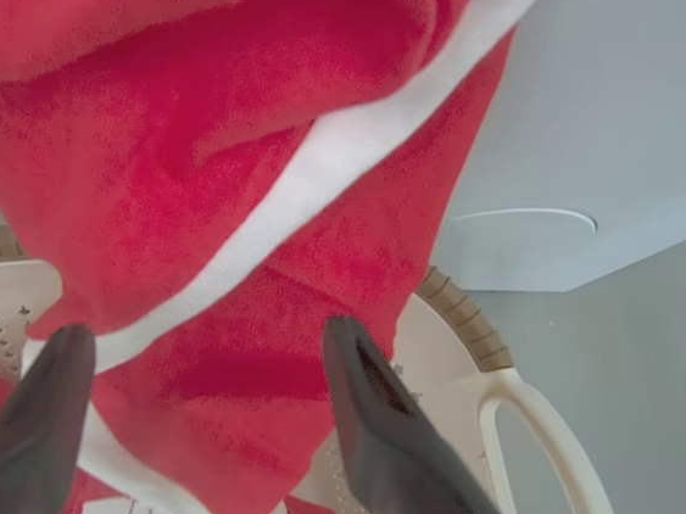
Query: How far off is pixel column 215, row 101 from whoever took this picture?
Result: About 9.2 centimetres.
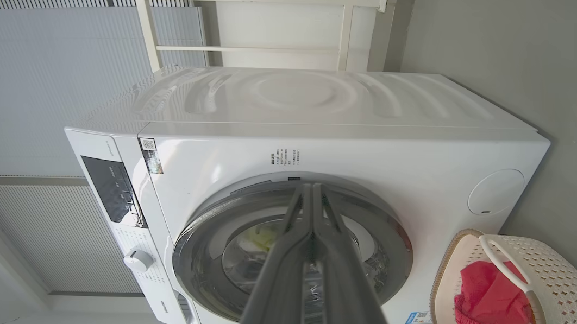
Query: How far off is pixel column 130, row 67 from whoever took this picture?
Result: About 109.5 centimetres.
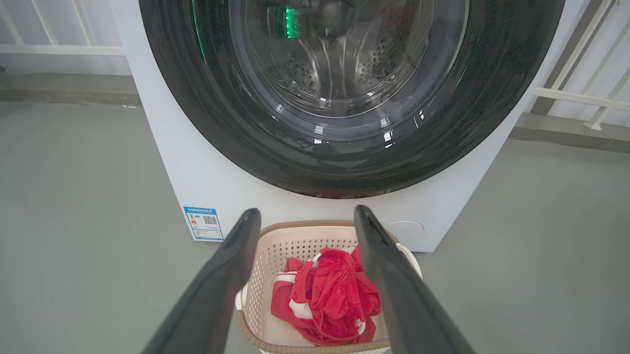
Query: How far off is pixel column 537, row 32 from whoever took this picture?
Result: About 24.9 centimetres.
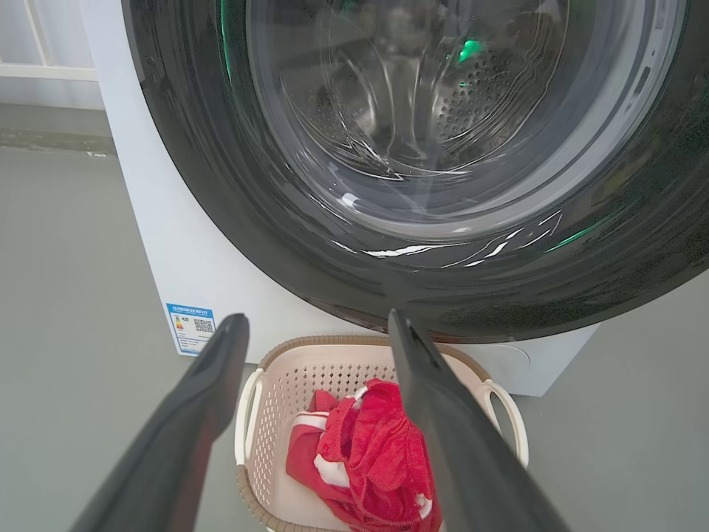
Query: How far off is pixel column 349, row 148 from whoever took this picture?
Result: About 36.0 centimetres.
